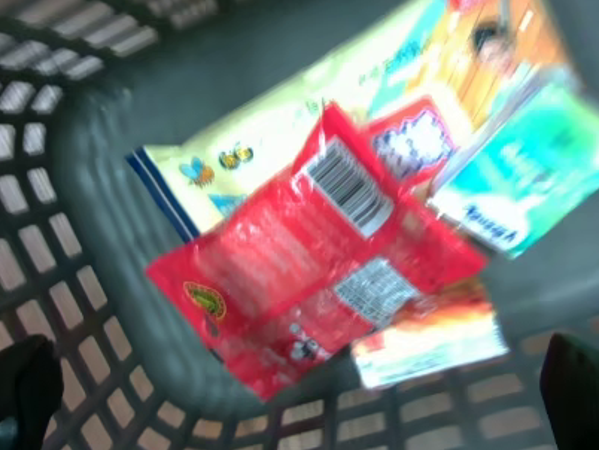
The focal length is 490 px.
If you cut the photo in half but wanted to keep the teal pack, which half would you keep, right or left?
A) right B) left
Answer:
A) right
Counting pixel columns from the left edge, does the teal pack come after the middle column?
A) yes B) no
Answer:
A) yes
